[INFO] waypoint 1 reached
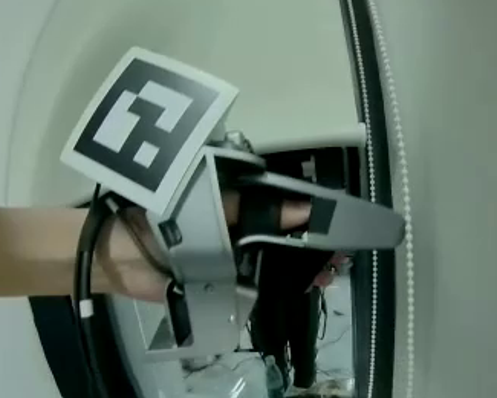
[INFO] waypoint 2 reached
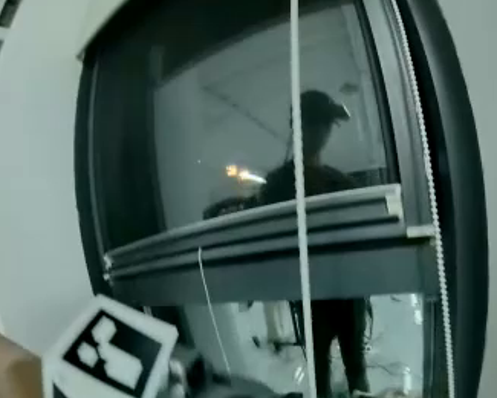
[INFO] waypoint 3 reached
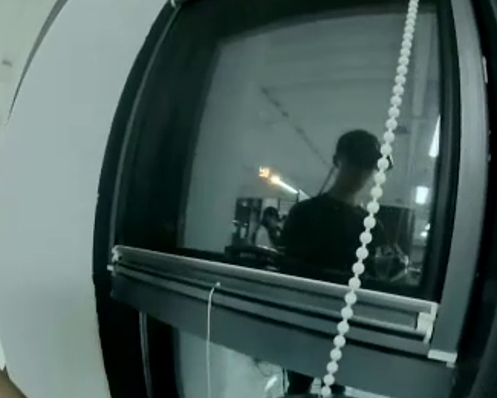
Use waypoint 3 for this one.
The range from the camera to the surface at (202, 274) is 37.9 centimeters.
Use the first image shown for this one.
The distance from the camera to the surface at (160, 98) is 13.8 centimeters.
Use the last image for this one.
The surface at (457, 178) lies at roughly 19.9 centimeters from the camera.
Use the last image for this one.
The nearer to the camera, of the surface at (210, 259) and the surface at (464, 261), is the surface at (464, 261).
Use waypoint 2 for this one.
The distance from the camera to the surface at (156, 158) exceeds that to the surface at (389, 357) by 20.8 centimeters.
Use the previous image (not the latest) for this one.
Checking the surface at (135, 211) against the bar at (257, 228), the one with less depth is the bar at (257, 228).
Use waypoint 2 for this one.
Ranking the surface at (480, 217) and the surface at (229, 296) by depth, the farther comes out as the surface at (229, 296).
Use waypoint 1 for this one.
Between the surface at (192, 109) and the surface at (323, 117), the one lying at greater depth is the surface at (323, 117).
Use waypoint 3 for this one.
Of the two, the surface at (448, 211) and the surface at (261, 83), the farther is the surface at (261, 83).
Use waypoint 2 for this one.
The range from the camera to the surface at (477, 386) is 11.8 centimeters.
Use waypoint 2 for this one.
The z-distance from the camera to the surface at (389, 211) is 24.4 centimeters.
